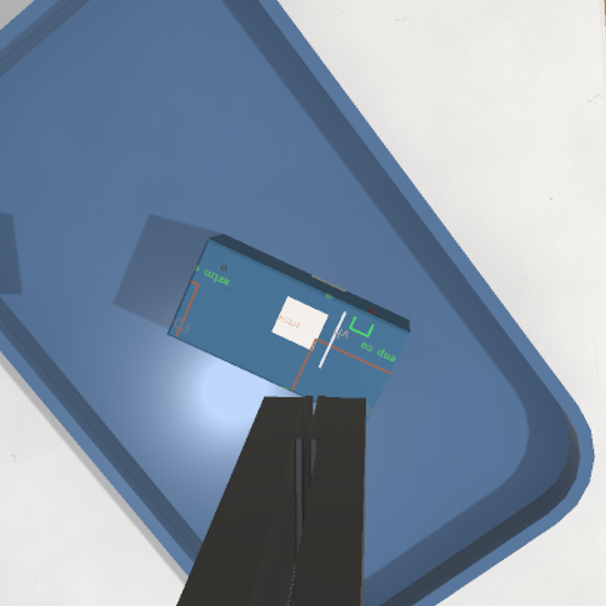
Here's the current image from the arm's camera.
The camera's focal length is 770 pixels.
The gap between the jaw tips and the tray seen at (116, 221) is about 13 cm.
In the plane at right angles to the fingers, the tool must move to align with the point at (156, 599) by 6 cm left and 10 cm down.
The box seen at (288, 325) lies roughly 8 cm from the fingertips.
The fingertips would come level with the point at (156, 599) after a forward move of 10 cm.
